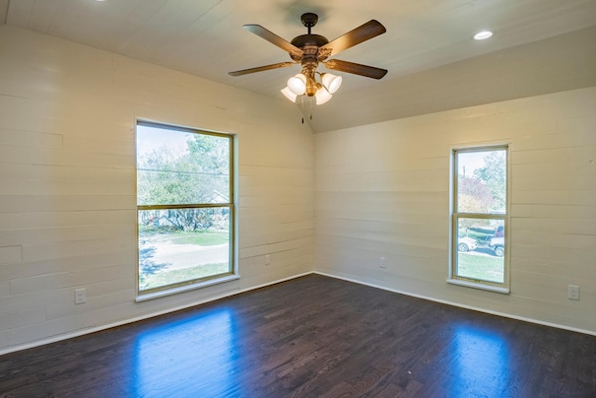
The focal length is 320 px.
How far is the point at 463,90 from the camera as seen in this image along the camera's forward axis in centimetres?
342

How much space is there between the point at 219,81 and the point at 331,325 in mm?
3004

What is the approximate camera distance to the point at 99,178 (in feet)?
9.95

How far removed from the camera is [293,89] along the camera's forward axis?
2338mm

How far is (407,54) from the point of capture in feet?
9.82

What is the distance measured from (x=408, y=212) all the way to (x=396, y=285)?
3.23 feet

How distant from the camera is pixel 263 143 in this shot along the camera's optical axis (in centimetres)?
442

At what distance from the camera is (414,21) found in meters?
2.41

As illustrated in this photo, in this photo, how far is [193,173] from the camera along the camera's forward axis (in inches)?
149

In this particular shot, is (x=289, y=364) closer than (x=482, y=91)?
Yes

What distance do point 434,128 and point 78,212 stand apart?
12.7ft

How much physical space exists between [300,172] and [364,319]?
2435 mm

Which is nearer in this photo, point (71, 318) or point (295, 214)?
point (71, 318)

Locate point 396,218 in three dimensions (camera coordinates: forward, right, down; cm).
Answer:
(424, 131, 25)

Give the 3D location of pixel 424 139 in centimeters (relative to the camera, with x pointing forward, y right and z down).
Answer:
(396, 157, -74)

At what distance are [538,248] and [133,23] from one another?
419 centimetres

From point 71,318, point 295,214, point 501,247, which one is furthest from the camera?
point 295,214

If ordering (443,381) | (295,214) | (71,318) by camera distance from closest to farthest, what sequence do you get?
1. (443,381)
2. (71,318)
3. (295,214)

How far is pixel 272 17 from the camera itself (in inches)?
93.7

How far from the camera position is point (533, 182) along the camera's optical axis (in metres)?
3.19

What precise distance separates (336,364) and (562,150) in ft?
9.45

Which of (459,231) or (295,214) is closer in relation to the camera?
(459,231)

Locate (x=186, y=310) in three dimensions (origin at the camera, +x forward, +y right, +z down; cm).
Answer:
(356, -122, 123)
